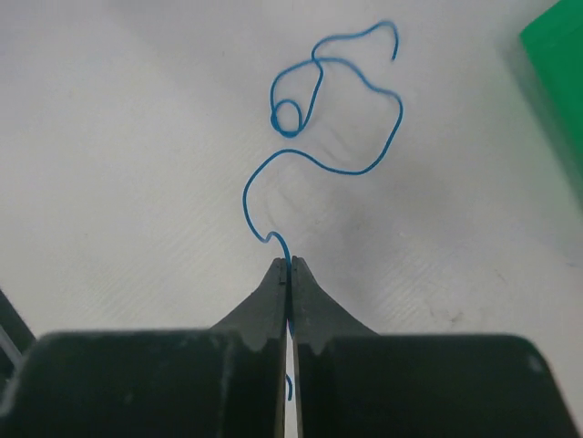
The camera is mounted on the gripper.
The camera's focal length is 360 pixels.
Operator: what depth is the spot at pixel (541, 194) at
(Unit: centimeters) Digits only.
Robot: 19.7
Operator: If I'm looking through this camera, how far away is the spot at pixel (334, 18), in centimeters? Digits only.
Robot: 21.8
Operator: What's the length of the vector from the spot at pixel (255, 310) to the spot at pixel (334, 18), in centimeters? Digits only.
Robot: 19.9
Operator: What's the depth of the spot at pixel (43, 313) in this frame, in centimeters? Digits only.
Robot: 25.5
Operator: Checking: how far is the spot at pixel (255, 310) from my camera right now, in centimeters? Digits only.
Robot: 9.0
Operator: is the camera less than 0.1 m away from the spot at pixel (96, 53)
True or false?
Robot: false
